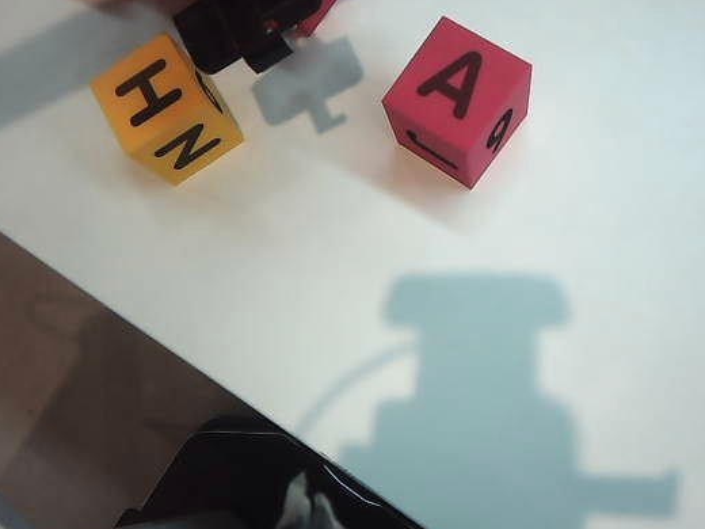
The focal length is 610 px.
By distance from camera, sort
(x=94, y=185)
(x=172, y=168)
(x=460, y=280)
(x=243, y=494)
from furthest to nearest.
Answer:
(x=243, y=494) > (x=94, y=185) > (x=172, y=168) > (x=460, y=280)

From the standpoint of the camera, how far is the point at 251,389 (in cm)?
33.2

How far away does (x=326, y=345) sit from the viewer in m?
0.328

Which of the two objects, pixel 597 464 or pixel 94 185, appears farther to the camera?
pixel 94 185

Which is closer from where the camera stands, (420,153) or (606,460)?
(606,460)

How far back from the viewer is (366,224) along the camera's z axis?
336mm

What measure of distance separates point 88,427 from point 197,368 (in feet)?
3.223

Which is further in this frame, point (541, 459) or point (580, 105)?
point (580, 105)

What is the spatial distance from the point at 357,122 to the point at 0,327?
1.190 meters

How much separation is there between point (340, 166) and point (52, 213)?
0.182 meters

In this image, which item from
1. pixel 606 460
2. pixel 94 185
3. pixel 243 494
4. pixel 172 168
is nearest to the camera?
pixel 606 460

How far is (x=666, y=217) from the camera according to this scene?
0.302 meters

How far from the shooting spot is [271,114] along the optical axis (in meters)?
0.363

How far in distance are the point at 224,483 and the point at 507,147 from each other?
0.832 m

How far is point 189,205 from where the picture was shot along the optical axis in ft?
1.191

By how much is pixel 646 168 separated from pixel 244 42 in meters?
0.205

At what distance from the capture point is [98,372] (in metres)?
1.210

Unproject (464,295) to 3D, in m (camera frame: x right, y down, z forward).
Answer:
(0.058, 0.016, 0.317)

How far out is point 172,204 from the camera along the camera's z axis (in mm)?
366

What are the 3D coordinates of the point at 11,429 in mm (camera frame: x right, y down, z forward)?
(-669, 324, 1227)

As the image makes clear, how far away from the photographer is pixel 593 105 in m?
0.322

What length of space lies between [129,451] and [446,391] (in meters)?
1.017

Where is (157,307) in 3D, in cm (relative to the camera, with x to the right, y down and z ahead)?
(-11.1, 2.4, 35.4)
